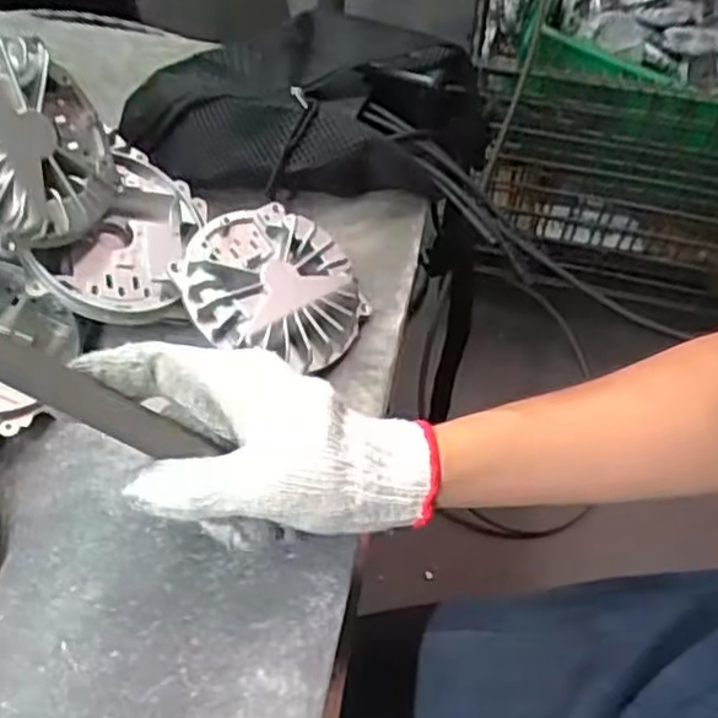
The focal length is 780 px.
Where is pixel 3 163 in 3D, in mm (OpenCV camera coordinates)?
(-180, -98, 388)

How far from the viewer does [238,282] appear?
1.463 ft

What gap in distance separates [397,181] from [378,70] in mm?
81

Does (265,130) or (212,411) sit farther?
(265,130)

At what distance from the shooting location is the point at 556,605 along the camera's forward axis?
1.736ft

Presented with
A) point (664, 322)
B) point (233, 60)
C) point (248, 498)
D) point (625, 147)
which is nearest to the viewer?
point (248, 498)

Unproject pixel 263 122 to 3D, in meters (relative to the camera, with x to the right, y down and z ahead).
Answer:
(-0.065, -0.160, 0.526)

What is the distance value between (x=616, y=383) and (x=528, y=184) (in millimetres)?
1053

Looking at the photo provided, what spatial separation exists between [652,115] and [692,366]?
37.85 inches

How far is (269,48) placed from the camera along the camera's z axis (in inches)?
22.20

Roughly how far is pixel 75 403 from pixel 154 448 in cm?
4.0

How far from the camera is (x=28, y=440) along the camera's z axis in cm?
42.3

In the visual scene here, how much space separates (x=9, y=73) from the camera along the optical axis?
0.40 metres

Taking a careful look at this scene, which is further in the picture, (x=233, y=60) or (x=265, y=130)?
(x=233, y=60)

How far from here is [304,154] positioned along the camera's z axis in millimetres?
522

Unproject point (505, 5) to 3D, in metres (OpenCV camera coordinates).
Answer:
(0.299, -0.726, 1.630)

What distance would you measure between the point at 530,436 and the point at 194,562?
0.18 meters

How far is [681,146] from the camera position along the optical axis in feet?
4.17

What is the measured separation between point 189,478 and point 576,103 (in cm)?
110.4

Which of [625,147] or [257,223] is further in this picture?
[625,147]

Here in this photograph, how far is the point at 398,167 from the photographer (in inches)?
21.74

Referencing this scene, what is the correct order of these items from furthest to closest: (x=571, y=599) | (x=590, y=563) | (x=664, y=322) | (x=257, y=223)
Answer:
(x=664, y=322), (x=590, y=563), (x=571, y=599), (x=257, y=223)

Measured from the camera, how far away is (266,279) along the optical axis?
1.485 feet
